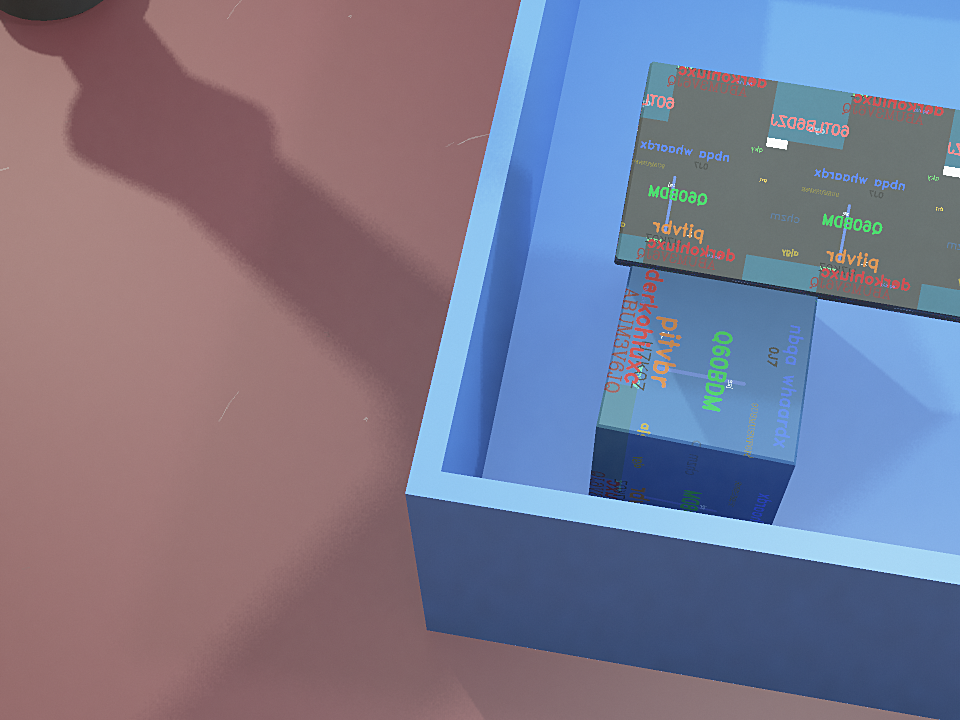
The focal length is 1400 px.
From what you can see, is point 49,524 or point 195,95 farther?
point 195,95

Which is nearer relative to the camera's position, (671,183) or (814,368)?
(671,183)

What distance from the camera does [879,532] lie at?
1.741 ft

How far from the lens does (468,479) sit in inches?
16.39

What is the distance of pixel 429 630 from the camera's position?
518 mm

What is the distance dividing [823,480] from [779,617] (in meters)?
0.11

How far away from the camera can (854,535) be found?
0.53 m

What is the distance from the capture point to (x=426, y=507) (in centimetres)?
42.0

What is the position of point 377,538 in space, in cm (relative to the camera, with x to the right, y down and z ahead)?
(-3.9, 6.8, 53.7)

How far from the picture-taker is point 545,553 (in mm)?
434

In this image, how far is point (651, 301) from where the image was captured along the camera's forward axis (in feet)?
1.61

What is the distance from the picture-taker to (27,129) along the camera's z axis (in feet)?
2.11

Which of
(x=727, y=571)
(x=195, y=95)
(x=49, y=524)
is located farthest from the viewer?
(x=195, y=95)

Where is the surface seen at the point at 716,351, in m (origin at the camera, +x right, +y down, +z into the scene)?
(0.081, -0.003, 0.480)

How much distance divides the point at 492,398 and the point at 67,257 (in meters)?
0.20

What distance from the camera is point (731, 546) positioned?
0.40 metres

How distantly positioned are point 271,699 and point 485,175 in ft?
0.67

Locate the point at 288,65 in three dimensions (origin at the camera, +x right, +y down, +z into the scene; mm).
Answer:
(-90, -139, 659)

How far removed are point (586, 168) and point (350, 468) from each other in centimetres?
17.5

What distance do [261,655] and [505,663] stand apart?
9.0 cm

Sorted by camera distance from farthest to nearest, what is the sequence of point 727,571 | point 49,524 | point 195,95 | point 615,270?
point 195,95 → point 615,270 → point 49,524 → point 727,571

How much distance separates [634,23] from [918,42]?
13.2cm

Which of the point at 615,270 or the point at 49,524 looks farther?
the point at 615,270
